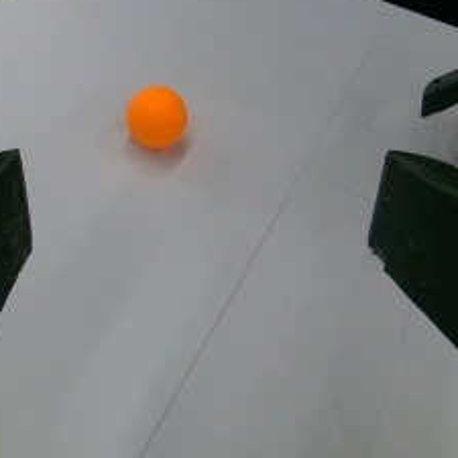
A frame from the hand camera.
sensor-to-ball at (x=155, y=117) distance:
0.27 metres
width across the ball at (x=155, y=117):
0.04 metres
